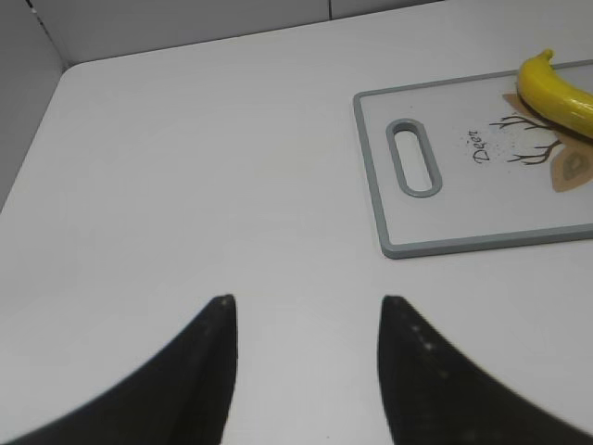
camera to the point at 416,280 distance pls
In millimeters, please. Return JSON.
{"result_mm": 373}
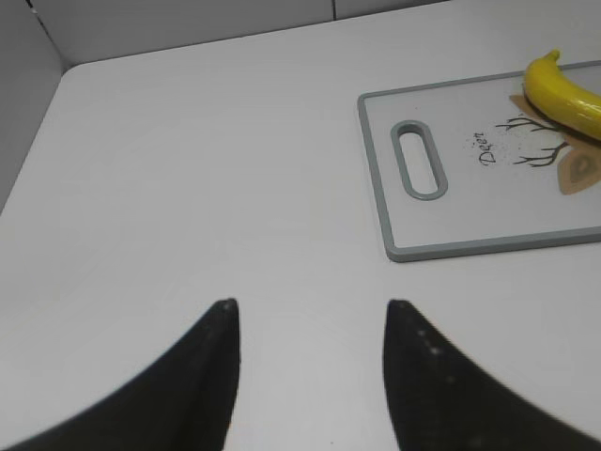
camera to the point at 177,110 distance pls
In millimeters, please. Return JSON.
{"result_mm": 571}
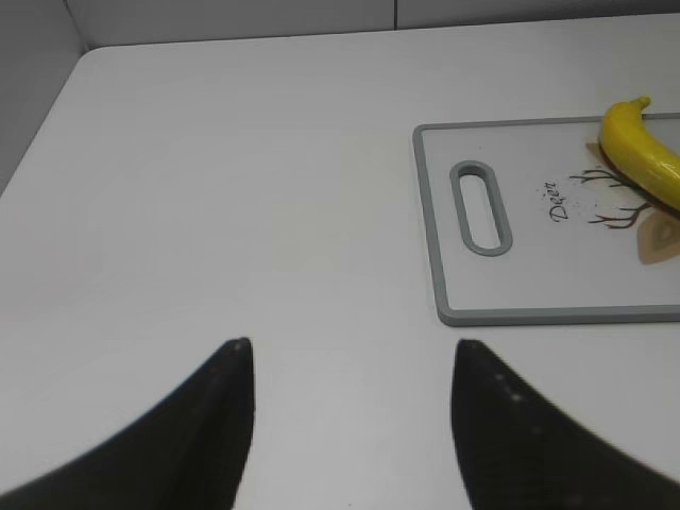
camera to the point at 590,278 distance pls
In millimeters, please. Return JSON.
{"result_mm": 395}
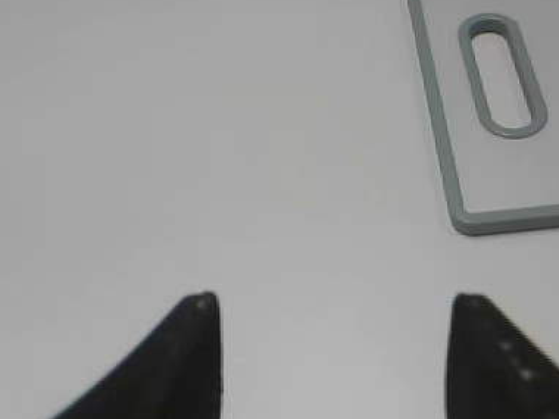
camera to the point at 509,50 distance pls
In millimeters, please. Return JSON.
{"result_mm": 455}
